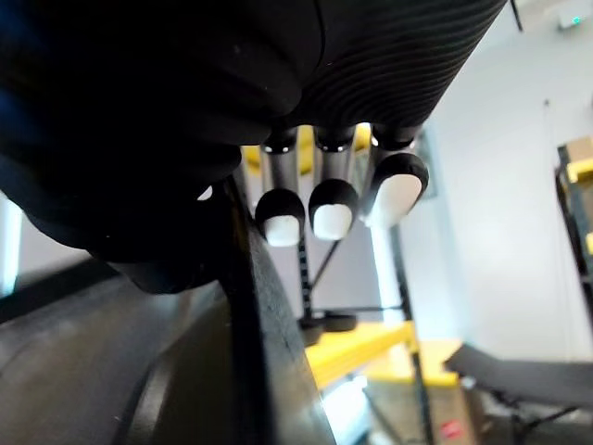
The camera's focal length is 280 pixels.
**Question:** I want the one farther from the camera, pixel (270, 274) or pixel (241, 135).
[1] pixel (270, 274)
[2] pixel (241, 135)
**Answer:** 1

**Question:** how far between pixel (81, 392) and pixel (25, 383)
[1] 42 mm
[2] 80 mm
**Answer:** 1

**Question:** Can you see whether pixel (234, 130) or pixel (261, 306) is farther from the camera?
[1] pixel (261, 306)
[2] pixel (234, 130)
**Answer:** 1

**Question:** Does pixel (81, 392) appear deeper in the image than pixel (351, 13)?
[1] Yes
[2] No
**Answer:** 1

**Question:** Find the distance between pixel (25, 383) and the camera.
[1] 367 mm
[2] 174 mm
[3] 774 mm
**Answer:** 2

